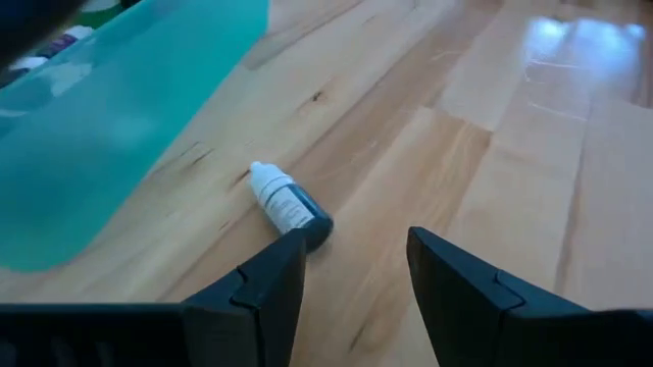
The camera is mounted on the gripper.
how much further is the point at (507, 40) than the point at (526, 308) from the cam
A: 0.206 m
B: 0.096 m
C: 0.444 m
A

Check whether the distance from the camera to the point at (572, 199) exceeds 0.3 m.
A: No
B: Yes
A

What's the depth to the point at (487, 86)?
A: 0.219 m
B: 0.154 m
A

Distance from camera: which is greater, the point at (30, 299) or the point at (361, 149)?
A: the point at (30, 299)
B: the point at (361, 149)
B

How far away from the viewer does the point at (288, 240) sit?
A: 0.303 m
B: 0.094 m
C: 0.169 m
B

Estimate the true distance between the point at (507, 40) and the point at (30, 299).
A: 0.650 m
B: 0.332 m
B

